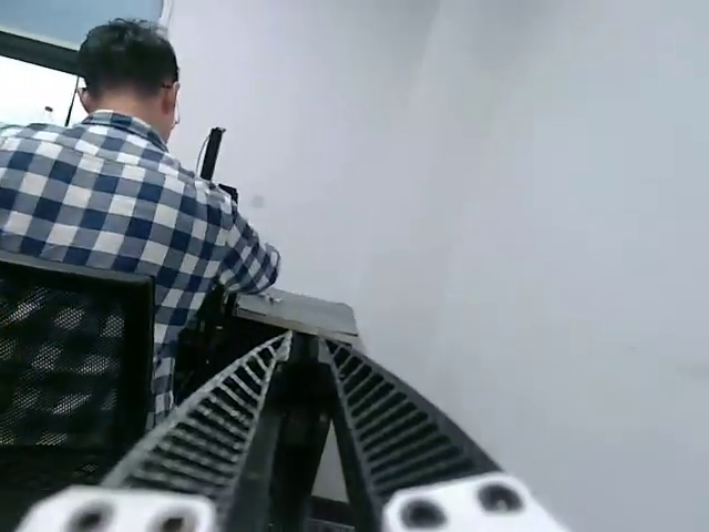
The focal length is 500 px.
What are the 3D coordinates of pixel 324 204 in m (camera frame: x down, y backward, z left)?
(-0.192, -1.767, 0.086)

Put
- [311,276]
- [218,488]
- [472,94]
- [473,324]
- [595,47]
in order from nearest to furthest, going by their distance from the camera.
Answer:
1. [218,488]
2. [595,47]
3. [473,324]
4. [472,94]
5. [311,276]

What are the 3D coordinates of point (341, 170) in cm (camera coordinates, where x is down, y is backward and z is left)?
(-31.3, -176.6, 2.4)

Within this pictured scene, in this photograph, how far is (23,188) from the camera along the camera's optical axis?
66.5 centimetres

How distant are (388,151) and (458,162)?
0.300m

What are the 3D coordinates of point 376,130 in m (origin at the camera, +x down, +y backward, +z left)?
(-0.450, -1.758, -0.096)

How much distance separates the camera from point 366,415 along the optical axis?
0.096 metres

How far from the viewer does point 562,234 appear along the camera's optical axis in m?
1.026

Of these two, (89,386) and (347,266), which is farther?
(347,266)

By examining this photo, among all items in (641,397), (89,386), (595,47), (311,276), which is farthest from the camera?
(311,276)

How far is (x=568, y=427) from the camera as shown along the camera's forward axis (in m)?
0.883

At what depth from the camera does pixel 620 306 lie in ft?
2.758

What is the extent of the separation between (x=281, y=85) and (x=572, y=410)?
1422 millimetres

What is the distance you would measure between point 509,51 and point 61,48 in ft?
5.694

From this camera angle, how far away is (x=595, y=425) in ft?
2.718

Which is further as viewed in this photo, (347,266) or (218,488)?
(347,266)

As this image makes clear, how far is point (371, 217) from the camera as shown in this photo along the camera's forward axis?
5.687ft

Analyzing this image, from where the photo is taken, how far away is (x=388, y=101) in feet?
5.772

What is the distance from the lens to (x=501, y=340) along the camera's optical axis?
113.4 centimetres

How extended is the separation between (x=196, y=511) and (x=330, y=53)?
6.179 ft

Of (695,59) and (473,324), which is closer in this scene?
(695,59)

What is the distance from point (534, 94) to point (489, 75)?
0.277 m

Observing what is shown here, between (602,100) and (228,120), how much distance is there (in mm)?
1255
